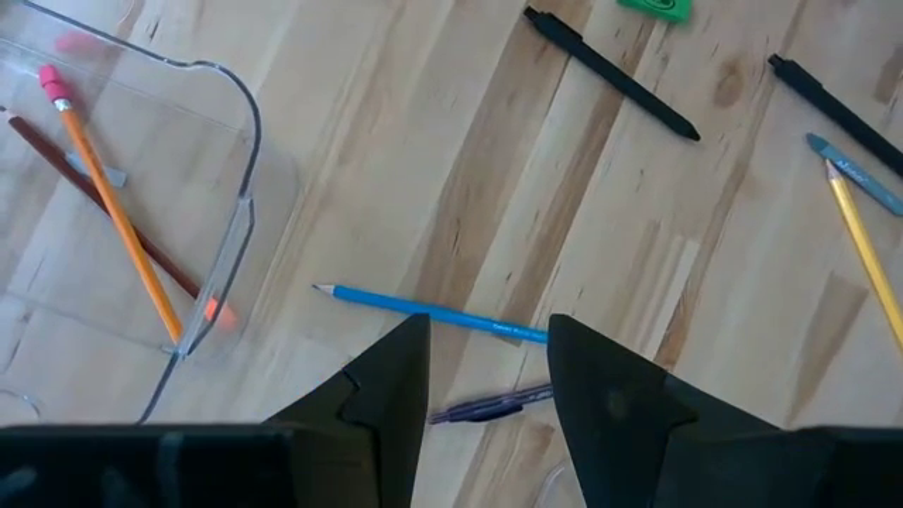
**In your own frame, how far and which ways do you need to move to touch the blue pen seen at (826,150), in centimeters?**
right 25.1 cm, up 1.8 cm, forward 23.0 cm

**In your own frame, how far and which ways do you need to move to touch the orange pencil seen at (51,82), in centimeters?**
left 26.2 cm, up 6.2 cm, forward 20.5 cm

**Find the left/right offset of the blue pencil seen at (346,294) relative to the tips of the gripper. Give it in centimeters.**
left 8.0 cm

**I'd like the distance from the camera to the blue pencil seen at (346,294). Give it in centimeters.**
29.2 cm

